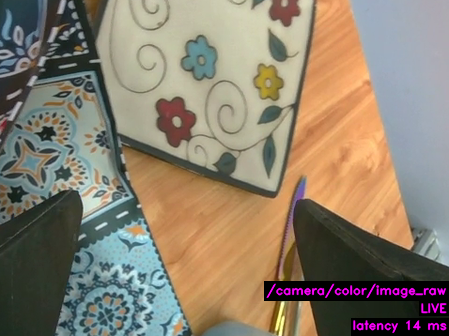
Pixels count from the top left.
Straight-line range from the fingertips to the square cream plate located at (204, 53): 20.1 cm.
